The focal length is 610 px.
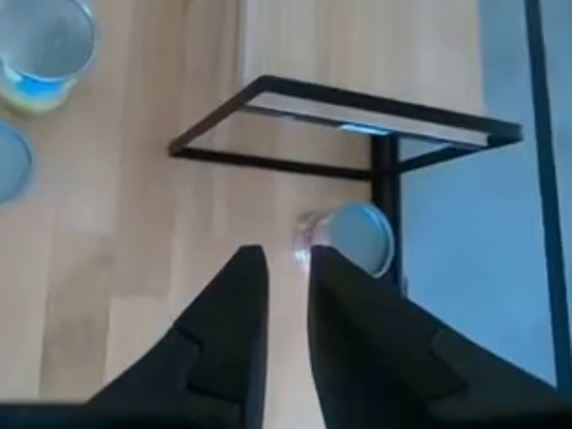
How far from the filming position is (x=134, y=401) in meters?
0.056

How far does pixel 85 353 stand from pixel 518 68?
6.230 ft

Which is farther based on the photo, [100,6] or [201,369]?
[100,6]

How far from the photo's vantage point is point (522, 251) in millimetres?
1916

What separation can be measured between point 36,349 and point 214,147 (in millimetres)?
217

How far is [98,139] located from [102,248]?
0.286ft

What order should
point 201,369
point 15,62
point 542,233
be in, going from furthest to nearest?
1. point 542,233
2. point 15,62
3. point 201,369

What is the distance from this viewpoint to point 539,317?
1.918 metres

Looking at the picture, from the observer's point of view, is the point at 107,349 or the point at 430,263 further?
the point at 430,263

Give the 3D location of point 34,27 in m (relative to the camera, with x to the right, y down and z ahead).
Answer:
(-0.160, -0.119, 0.359)

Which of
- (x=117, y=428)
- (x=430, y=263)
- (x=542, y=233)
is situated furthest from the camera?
(x=542, y=233)

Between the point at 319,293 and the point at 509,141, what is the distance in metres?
0.386

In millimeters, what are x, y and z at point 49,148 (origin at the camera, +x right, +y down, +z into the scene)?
(-184, -51, 448)

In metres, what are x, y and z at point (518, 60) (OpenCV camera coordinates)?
(0.749, -0.504, 2.022)

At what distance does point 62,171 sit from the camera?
0.452 meters

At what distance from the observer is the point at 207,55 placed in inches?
20.58

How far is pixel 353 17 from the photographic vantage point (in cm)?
41.7

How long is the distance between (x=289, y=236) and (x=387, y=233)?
8.4cm

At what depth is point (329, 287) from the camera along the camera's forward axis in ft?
0.284

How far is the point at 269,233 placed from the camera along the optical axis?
0.534m

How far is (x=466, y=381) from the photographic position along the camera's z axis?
0.063 meters

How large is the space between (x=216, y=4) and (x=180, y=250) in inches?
8.86

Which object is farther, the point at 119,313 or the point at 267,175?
the point at 267,175
